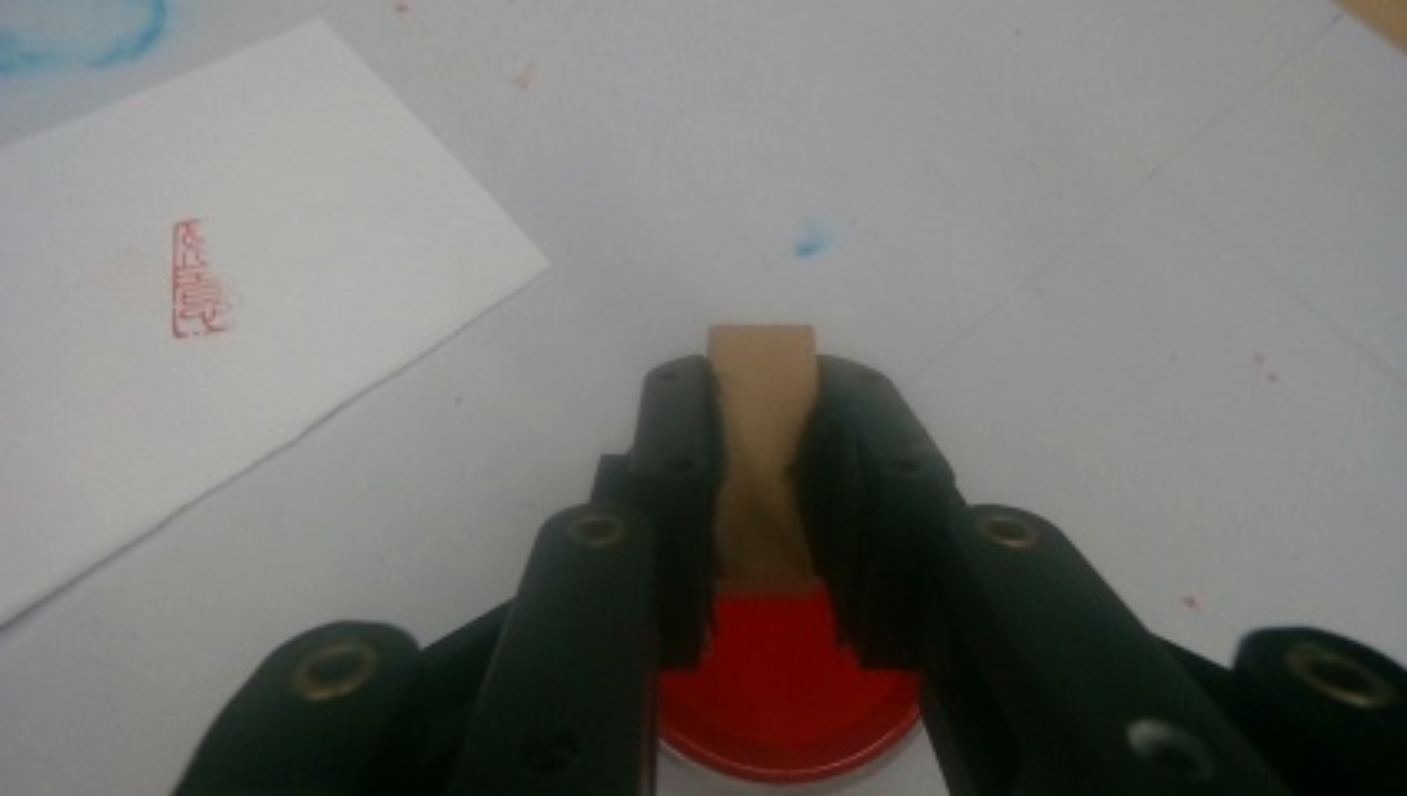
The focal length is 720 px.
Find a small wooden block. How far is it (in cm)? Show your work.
Pixel: (764, 356)
Endpoints: (764, 326), (764, 592)
Size in pixels = 592 − 326 = 266 px
Real size ≈ 3.8 cm
Depth = focal length × real size / size in pixels = 720 × 3.8 / 266 = 10.3 cm
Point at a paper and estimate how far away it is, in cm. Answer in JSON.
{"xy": [257, 240], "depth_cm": 17.3}
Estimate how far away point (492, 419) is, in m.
0.165
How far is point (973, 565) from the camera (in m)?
0.067
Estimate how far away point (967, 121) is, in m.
0.230
